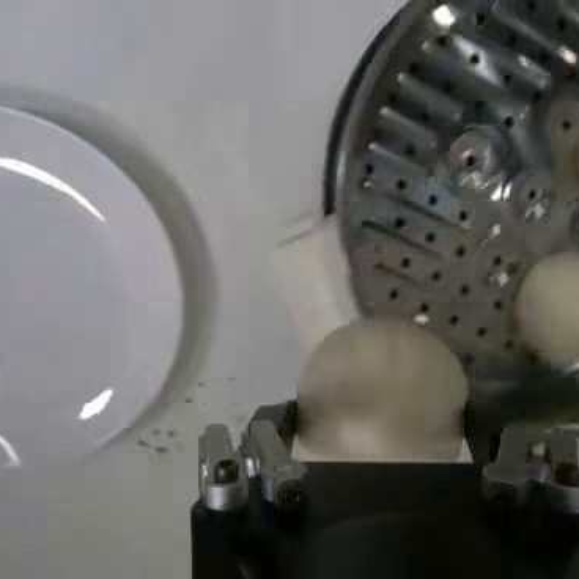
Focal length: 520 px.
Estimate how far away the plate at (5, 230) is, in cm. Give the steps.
Actual size ≈ 32.3 cm
Edges: (14, 110), (14, 466)
Size in pixels = 466 - 110 = 356 px
Distance = focal length × actual size / size in pixels = 520 × 32.3 / 356 = 47.2 cm
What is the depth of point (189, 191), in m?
0.47
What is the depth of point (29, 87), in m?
0.42
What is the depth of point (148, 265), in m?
0.46
